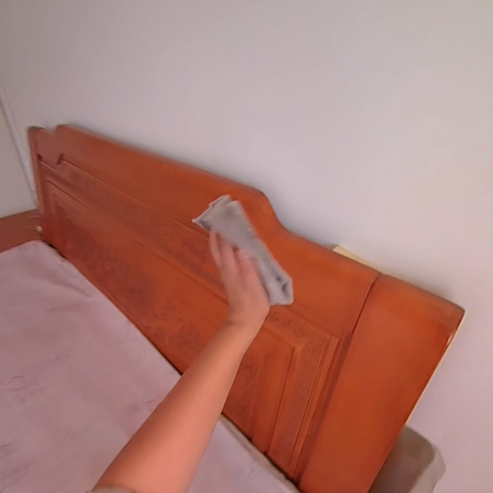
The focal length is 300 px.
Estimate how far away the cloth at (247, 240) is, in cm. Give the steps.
Edges: (207, 207), (294, 299)
True span ~ 14.5 cm
Span in the image = sqrt((294 - 207)**2 + (299 - 207)**2) = 127 px
Distance = focal length * true span / span in the image = 300 * 14.5 / 127 = 34.3 cm
